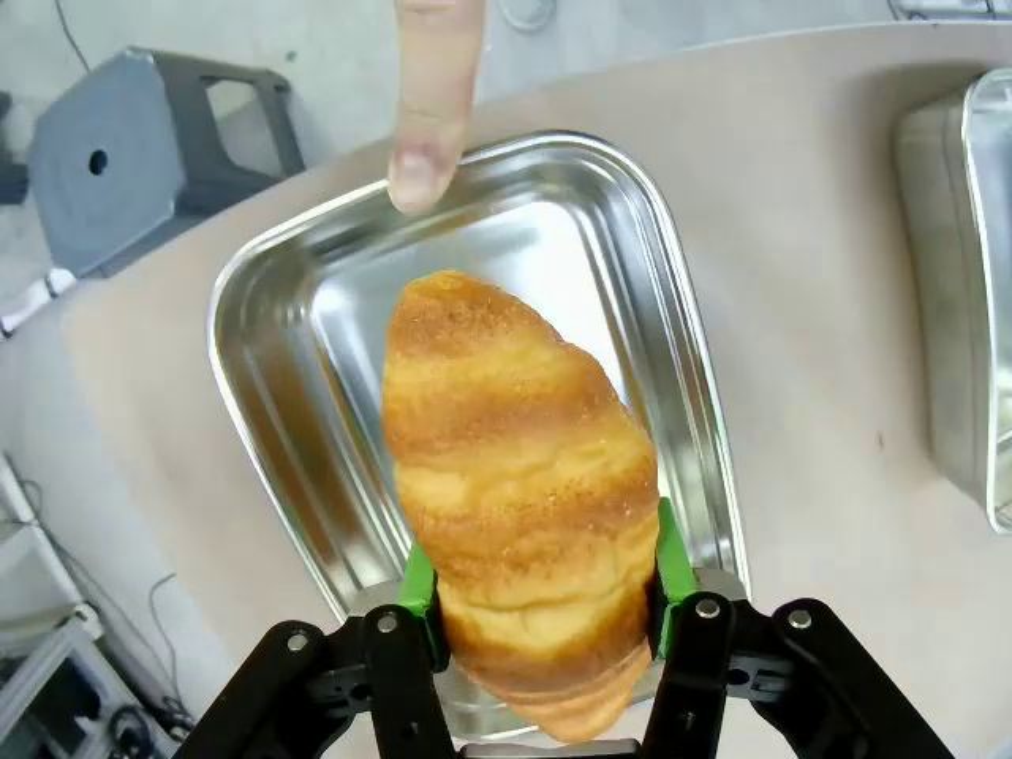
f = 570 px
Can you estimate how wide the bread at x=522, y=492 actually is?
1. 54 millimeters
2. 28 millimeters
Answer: 1.
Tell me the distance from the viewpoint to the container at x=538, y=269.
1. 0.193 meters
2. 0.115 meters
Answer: 1.
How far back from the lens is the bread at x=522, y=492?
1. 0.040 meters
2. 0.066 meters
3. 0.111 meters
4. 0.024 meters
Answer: 3.
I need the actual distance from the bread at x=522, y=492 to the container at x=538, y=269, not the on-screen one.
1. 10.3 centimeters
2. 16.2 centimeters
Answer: 1.
